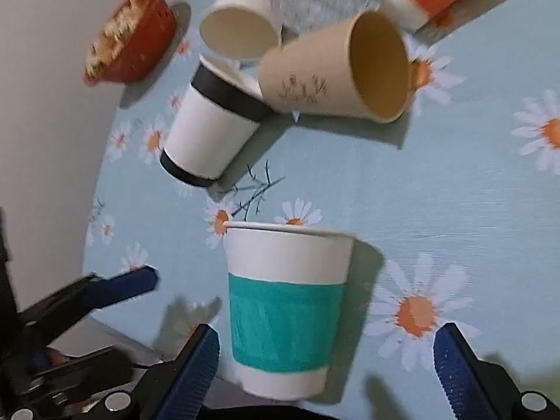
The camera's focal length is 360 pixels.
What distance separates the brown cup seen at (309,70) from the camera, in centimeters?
Roughly 19.3 cm from the viewpoint.
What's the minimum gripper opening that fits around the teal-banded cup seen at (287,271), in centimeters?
Around 5.9 cm across.
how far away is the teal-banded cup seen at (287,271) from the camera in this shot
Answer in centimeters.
Estimated at 17.0 cm.
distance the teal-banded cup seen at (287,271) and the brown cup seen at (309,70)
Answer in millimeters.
Straight line: 116 mm.
